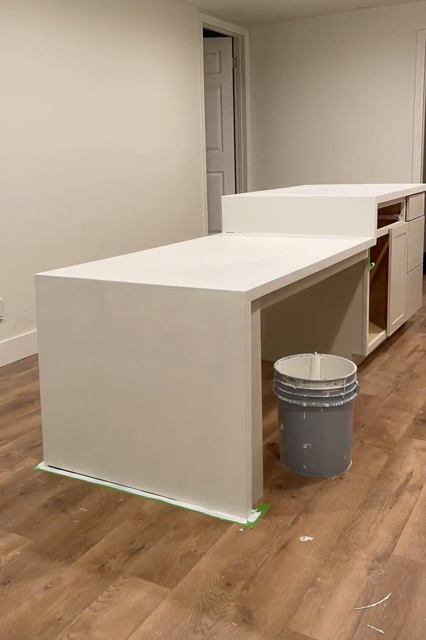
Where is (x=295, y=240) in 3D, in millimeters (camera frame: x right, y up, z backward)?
(356, 344, -2756)

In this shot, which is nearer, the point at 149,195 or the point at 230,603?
the point at 230,603

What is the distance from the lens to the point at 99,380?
200 cm

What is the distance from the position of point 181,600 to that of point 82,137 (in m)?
3.05

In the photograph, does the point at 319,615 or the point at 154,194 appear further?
the point at 154,194

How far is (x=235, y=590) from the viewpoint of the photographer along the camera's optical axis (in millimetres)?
1512

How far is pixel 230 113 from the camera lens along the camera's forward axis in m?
5.60

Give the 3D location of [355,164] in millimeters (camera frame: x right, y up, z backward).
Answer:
(1248, 1361, -5562)

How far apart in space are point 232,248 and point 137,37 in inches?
96.8

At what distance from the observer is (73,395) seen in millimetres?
2070

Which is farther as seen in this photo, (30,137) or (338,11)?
(338,11)

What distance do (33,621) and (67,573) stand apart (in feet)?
0.60

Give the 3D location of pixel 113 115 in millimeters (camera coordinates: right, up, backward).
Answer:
(-645, 1322, -4109)

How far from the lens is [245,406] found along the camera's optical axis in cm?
176

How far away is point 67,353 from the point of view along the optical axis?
205 cm

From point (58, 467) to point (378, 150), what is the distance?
428 cm

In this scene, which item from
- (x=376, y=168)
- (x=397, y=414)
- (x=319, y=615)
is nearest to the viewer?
(x=319, y=615)

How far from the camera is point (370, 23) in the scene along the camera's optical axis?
5.23 meters

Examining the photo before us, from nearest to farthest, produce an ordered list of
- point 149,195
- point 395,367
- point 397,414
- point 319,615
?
point 319,615 → point 397,414 → point 395,367 → point 149,195

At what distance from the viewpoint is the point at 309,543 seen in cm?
171

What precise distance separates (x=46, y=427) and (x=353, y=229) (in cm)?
158

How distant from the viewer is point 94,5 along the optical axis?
387cm

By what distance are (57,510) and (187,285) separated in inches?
30.7
